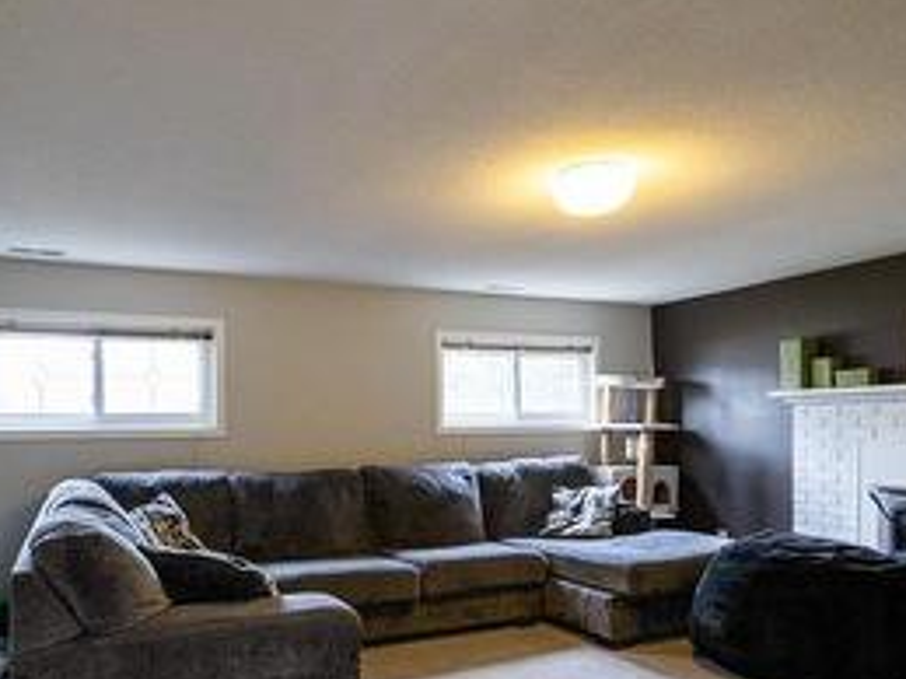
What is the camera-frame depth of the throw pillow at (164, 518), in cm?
359.9
